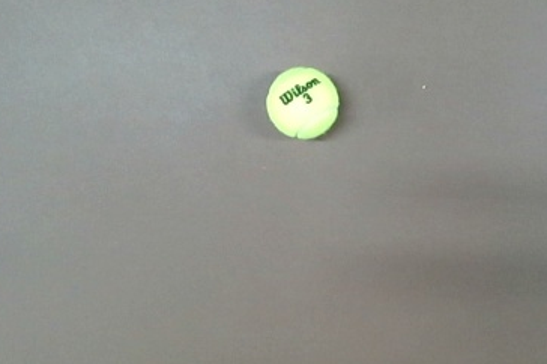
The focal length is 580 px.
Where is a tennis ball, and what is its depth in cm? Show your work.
Position in the image: (302, 94)
Edges: (266, 103), (338, 103)
Apparent span = 338 − 266 = 72 px
True span ≈ 6.8 cm
Depth = focal length × true span ÷ apparent span = 580 × 6.8 ÷ 72 = 54.8 cm
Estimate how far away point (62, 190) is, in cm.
60.9
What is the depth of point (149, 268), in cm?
62.0
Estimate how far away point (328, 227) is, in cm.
61.5
